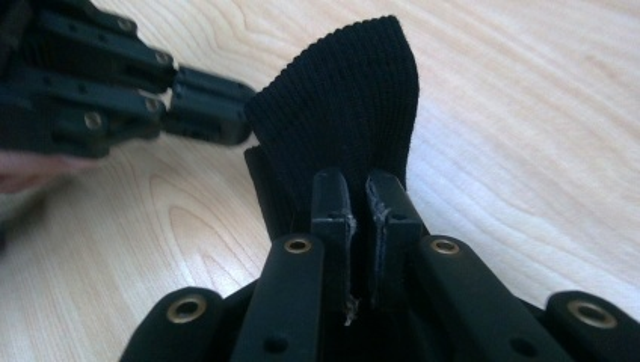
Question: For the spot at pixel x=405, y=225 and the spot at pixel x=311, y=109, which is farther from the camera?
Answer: The spot at pixel x=311, y=109 is further.

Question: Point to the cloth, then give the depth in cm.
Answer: x=343, y=98, 9.8 cm

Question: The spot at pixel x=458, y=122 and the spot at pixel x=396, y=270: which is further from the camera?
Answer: My answer is the spot at pixel x=458, y=122.

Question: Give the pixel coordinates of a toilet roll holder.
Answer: I don't see a toilet roll holder.

